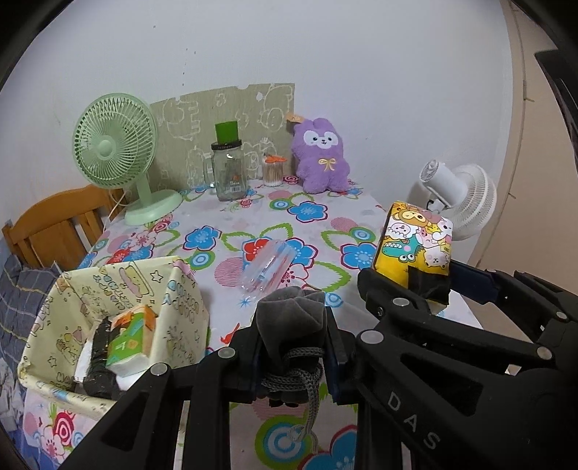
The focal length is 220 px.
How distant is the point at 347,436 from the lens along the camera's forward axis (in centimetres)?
13.2

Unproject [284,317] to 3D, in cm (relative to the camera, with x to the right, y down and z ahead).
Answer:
(-0.2, 3.3, 8.6)

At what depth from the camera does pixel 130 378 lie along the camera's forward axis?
0.139 meters

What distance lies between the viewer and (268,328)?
8.4 centimetres

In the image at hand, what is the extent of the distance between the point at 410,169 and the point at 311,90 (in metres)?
0.448

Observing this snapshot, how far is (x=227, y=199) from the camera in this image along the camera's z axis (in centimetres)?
51.8

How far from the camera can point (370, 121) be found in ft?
1.976

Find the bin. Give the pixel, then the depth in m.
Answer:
(179, 290), 0.174 m

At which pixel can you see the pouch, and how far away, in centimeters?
[291, 319], 8.6 centimeters

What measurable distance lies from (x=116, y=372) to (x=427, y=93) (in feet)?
3.249

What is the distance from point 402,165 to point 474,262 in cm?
83.6

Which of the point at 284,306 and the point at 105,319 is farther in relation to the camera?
the point at 105,319

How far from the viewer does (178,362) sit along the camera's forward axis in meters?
0.132

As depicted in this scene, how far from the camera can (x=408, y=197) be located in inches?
30.54

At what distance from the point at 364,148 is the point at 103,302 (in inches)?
29.21

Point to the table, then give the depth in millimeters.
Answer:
[318, 232], 398 millimeters

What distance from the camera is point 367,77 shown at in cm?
52.2

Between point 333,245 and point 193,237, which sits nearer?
point 333,245

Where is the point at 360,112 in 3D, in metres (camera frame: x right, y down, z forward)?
(0.213, -0.376, 0.584)

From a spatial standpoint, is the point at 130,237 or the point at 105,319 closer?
the point at 105,319
